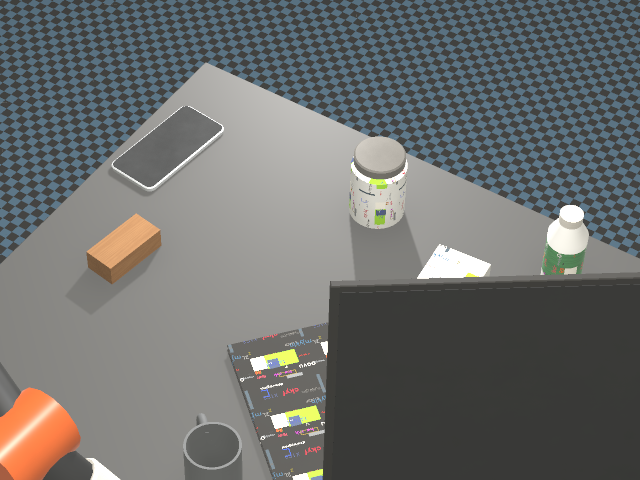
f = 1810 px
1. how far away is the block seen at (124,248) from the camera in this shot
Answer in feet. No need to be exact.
Approx. 8 ft.
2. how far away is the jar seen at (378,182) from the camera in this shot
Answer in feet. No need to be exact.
Approx. 8 ft.
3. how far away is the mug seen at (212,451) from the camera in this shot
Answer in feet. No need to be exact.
Approx. 7 ft.
